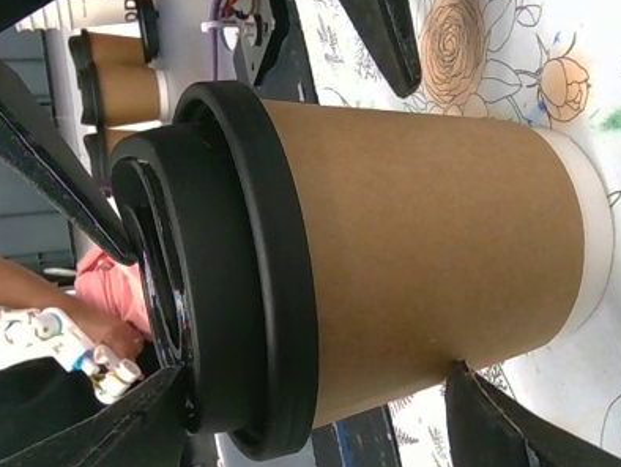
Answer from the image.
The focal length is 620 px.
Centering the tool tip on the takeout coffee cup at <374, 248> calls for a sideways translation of 0.01 metres to the right.
